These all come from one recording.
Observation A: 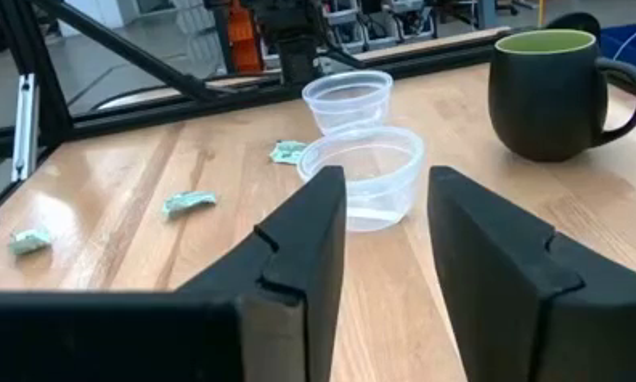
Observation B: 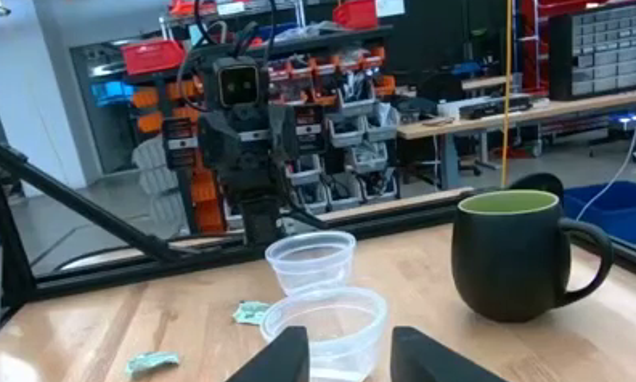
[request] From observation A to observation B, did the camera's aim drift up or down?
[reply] up
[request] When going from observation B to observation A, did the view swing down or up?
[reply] down
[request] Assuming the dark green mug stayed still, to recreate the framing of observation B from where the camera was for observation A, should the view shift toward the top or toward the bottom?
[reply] toward the top
